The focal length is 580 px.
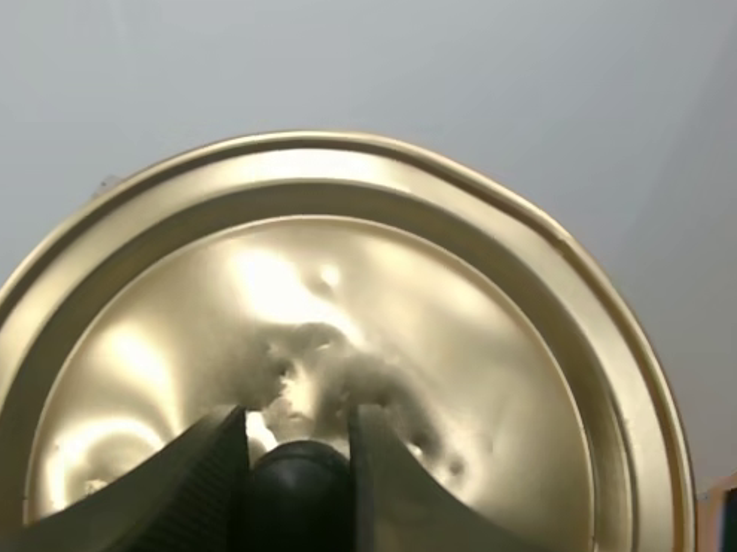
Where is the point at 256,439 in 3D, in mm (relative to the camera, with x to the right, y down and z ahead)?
(-26, 37, 131)

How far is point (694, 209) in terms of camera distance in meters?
0.537

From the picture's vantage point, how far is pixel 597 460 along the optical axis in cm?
13.4

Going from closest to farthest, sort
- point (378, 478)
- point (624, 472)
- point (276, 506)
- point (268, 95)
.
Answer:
point (378, 478), point (276, 506), point (624, 472), point (268, 95)

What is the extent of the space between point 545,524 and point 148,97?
35.2 centimetres

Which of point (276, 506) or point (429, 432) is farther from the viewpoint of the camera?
point (429, 432)

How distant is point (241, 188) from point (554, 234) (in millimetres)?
73

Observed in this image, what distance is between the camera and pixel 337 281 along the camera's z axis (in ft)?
0.463

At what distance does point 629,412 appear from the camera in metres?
0.128

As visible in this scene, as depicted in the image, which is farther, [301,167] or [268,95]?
[268,95]

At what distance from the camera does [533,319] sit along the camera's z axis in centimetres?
14.0

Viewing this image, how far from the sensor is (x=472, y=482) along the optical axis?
134mm

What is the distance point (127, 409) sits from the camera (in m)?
0.131

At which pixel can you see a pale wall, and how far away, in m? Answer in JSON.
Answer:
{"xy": [544, 48], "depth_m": 0.454}

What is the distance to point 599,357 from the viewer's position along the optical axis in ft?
0.431

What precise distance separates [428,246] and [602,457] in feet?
0.209

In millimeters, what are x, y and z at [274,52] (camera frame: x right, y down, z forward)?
(-64, -151, 393)

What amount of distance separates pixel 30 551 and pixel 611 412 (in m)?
0.114
